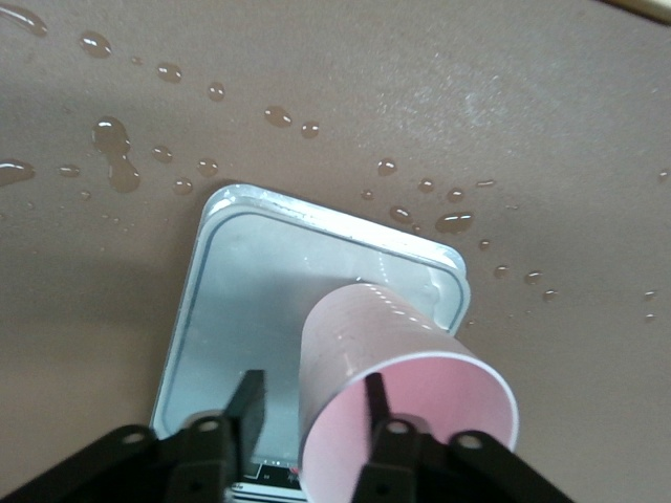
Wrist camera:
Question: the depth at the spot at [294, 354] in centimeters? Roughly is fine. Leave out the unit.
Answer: 21

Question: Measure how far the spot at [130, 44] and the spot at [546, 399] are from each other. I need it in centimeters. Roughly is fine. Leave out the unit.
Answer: 34

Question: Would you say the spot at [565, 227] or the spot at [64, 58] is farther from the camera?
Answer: spot at [565, 227]

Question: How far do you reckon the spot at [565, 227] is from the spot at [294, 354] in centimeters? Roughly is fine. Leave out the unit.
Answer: 18

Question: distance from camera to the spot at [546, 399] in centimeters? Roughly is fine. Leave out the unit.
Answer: 30

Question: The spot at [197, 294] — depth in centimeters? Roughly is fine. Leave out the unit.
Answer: 19

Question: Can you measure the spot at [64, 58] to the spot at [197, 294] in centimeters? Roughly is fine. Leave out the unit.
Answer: 12

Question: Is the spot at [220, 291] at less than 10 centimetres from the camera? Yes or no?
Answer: no

